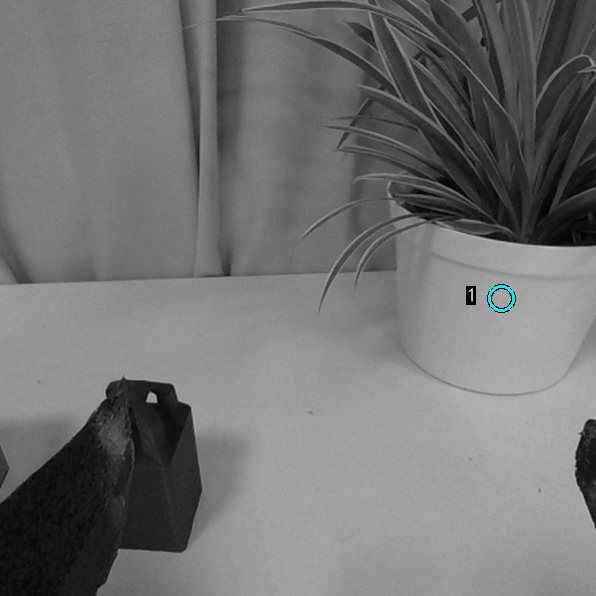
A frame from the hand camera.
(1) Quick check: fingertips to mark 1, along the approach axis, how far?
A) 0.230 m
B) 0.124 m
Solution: A
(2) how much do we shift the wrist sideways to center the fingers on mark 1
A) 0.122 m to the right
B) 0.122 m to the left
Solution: A
